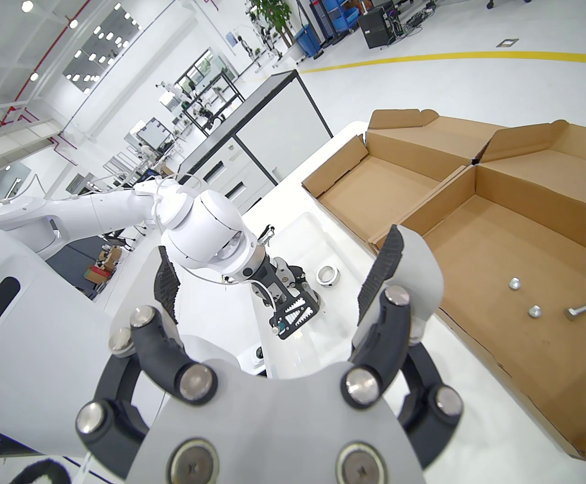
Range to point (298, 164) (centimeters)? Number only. 109.1
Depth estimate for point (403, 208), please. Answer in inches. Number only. 17.8
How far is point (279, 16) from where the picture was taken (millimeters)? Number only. 4125
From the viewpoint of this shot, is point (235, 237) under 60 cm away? yes
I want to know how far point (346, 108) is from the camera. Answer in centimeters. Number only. 243.8
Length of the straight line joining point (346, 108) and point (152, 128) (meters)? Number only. 4.423
